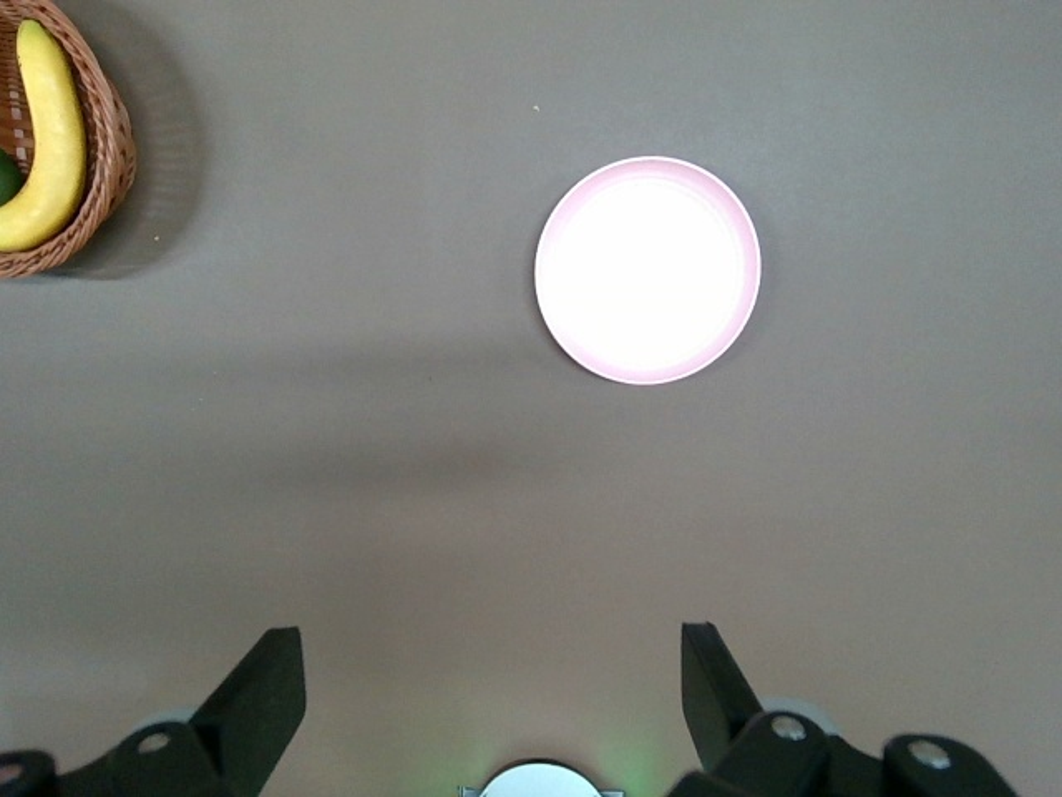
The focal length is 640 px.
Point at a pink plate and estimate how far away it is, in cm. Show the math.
Pixel: (647, 271)
Edge pixels: (647, 156), (647, 384)
Apparent size = 384 - 156 = 228 px
Real size: about 19.9 cm
Distance = focal length * real size / apparent size = 640 * 19.9 / 228 = 55.9 cm
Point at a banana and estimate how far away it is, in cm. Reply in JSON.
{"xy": [48, 141], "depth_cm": 53.1}
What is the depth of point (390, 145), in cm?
57.1
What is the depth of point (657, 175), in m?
0.554
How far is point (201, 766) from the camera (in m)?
0.097
